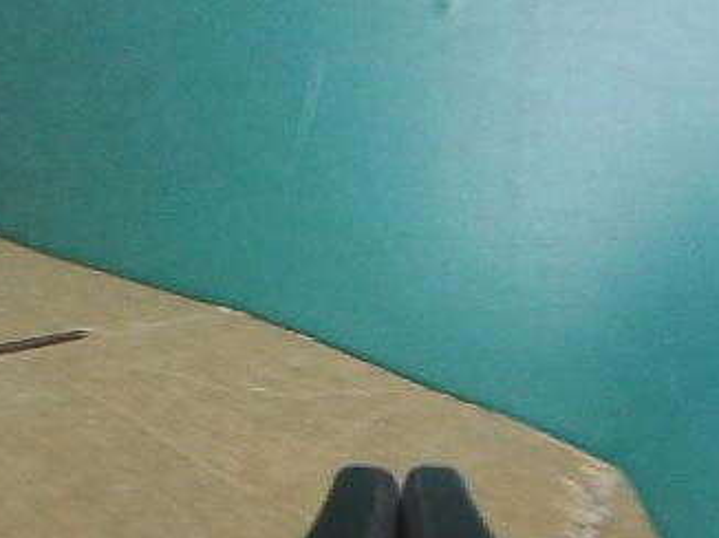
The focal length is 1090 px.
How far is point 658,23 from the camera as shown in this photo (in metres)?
0.24

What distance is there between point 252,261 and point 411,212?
0.147ft

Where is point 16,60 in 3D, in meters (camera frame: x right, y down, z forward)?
(-0.094, -0.058, 0.304)

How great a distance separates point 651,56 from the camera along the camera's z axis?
0.803ft

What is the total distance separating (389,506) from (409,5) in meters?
0.18

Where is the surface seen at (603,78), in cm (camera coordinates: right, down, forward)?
(5.6, -4.4, 24.9)

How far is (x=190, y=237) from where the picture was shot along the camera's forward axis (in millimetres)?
288

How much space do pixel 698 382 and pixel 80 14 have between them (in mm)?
185

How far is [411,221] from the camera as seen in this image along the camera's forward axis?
0.27 m

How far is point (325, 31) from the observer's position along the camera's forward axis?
27.1cm

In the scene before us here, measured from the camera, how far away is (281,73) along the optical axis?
0.28m

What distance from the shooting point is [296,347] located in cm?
27.0

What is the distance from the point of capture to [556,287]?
0.26 metres

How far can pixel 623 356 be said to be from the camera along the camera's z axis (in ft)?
0.82

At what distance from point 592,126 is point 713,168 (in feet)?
0.09

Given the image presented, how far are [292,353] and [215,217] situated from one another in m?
0.04

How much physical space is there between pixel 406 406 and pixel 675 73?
0.10 metres

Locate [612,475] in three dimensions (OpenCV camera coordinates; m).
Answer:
(0.058, 0.047, 0.250)
